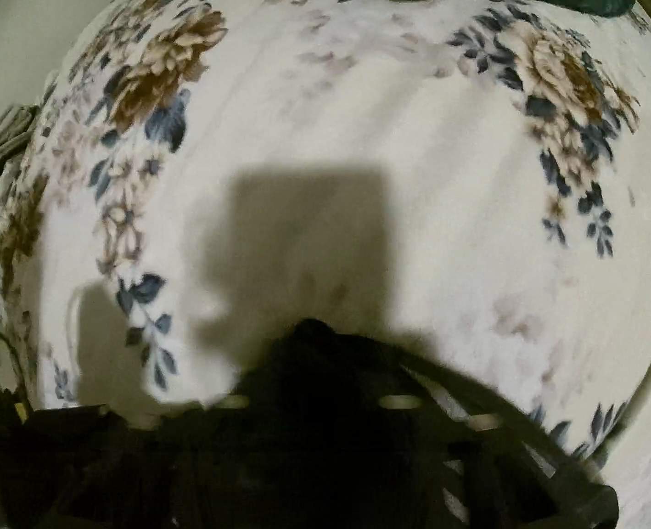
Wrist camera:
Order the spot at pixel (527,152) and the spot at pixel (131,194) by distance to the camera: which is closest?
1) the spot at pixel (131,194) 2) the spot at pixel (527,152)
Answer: 2
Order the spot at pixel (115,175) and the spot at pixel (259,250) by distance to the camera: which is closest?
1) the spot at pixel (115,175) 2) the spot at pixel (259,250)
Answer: 2
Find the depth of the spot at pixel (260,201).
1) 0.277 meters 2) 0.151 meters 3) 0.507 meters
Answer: 2
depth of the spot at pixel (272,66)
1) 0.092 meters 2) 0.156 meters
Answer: 2
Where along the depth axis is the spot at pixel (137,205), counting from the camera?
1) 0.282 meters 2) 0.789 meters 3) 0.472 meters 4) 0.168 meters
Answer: 4
